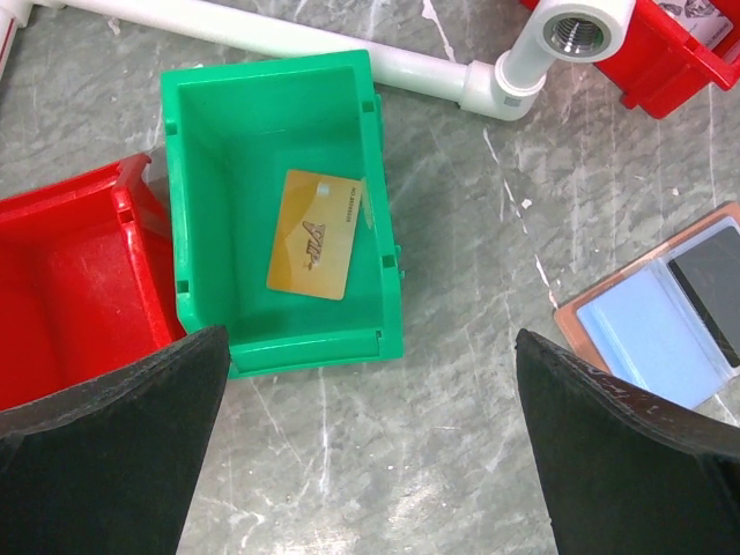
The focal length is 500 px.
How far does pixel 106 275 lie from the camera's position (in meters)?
0.352

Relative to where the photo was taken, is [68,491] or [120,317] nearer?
[68,491]

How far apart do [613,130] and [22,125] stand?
431 mm

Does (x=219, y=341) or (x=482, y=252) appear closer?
(x=219, y=341)

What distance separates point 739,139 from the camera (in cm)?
35.7

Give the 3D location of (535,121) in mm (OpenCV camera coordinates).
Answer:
(122, -114, 361)

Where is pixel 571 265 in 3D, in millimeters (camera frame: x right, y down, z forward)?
(144, -9, 350)

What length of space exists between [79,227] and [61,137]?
3.01 inches

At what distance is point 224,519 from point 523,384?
279 mm

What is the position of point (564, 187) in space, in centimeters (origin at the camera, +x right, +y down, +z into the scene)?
(14.2, -6.5, 35.6)

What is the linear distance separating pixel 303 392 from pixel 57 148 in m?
0.249

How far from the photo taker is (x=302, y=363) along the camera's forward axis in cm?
31.4

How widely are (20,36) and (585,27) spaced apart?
39.3 centimetres

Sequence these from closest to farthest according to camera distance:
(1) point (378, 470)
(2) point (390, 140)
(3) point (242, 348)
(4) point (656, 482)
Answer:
(4) point (656, 482)
(3) point (242, 348)
(1) point (378, 470)
(2) point (390, 140)

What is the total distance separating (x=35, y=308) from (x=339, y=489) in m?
0.237

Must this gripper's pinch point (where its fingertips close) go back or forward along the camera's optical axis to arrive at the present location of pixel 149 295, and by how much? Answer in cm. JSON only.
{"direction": "forward", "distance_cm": 12.6}

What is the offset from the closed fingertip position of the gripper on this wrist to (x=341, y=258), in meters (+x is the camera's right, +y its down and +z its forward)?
(-0.020, -0.032, 0.200)

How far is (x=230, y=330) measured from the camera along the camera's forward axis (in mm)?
327

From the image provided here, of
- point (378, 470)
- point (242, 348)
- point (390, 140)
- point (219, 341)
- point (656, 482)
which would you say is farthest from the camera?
point (390, 140)

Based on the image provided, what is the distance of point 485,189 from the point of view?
1.172 ft

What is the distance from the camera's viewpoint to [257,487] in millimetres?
341

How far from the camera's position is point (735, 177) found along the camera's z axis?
0.354 meters

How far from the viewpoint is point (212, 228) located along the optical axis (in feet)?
1.029

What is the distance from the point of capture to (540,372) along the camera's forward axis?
12.2 centimetres

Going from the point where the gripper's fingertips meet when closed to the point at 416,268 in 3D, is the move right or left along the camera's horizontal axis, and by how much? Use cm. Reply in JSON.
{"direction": "right", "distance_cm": 3.3}

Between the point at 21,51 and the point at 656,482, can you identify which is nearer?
the point at 656,482

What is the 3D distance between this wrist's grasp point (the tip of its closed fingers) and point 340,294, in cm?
19.9
